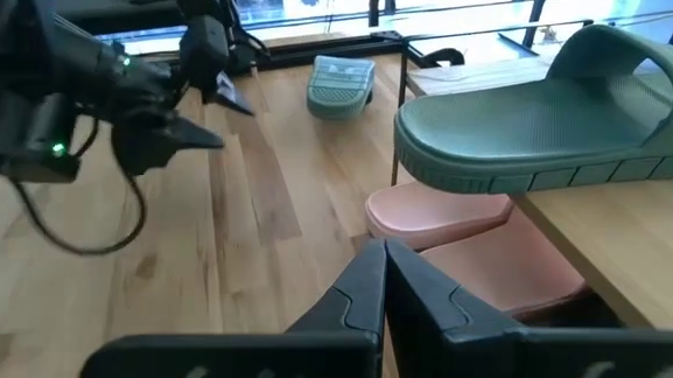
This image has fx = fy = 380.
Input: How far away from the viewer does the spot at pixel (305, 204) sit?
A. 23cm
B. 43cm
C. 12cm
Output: B. 43cm
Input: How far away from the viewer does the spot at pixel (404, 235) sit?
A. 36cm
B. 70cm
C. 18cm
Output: A. 36cm
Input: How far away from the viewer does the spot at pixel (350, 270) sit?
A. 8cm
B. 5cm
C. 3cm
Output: A. 8cm
